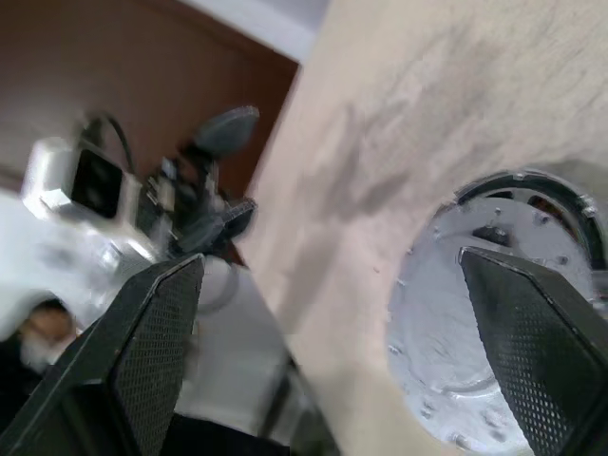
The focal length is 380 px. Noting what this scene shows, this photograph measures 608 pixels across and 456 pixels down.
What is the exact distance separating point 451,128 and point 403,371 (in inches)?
6.43

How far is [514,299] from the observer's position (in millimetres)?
79

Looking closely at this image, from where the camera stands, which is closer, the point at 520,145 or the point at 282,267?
the point at 520,145

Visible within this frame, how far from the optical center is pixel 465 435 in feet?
0.457

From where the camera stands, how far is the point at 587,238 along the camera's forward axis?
126 mm

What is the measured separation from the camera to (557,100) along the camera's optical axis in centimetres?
18.0

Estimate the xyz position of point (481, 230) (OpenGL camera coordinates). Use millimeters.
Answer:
(79, -1, -161)

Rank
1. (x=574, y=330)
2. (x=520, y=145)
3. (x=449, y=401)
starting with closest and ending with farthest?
(x=574, y=330), (x=449, y=401), (x=520, y=145)

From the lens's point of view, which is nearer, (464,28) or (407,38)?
(464,28)

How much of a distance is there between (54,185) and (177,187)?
7.5 centimetres

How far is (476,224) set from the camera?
0.164 metres

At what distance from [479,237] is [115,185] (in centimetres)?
20.3

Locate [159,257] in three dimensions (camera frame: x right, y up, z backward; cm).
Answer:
(-9.6, -2.1, -25.6)

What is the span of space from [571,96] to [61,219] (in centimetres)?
27.6

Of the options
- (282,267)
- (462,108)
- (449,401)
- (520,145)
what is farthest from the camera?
(282,267)

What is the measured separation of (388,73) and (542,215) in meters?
0.271

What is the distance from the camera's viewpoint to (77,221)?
8.77 inches

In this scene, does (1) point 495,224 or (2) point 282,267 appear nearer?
(1) point 495,224

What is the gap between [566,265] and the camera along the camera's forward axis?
0.419 feet

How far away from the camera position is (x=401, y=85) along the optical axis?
0.335 meters

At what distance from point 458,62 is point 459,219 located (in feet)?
0.499

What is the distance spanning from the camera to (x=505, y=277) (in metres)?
0.083

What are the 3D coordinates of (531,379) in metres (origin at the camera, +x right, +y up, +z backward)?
(0.045, -0.030, -0.072)
